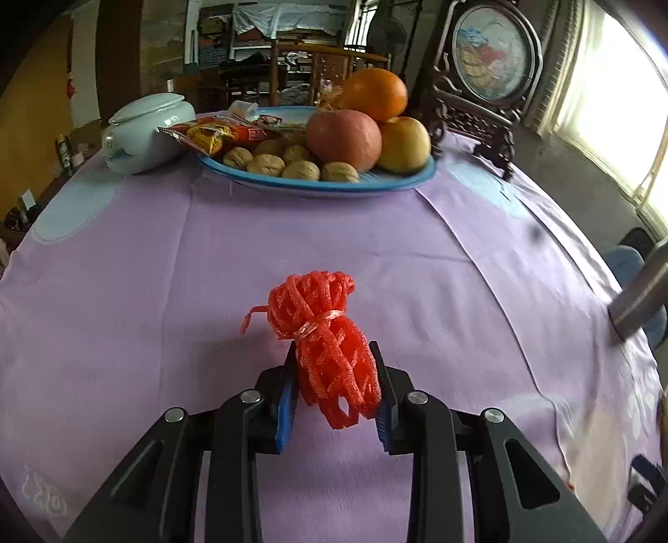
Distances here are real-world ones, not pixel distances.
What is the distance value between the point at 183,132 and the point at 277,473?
299mm

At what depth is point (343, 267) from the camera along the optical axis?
179 millimetres

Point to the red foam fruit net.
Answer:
(324, 338)

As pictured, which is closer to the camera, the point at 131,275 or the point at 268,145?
the point at 131,275

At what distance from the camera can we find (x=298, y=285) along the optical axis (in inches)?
4.30

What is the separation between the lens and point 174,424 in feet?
0.186

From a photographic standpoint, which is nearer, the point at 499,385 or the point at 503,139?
the point at 499,385

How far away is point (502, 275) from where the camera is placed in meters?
0.205

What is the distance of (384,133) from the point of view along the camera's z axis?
253mm

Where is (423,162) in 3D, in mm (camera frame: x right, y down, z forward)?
(106, -147, 271)

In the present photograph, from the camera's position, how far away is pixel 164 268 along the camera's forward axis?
15.5 centimetres

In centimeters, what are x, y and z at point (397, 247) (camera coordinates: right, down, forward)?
(5.0, -3.1, 20.3)

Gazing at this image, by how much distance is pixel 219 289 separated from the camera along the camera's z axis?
152 millimetres

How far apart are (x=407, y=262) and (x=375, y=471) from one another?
147 millimetres

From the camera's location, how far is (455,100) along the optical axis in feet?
1.006

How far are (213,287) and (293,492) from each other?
0.418 feet

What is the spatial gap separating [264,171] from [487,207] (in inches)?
10.92
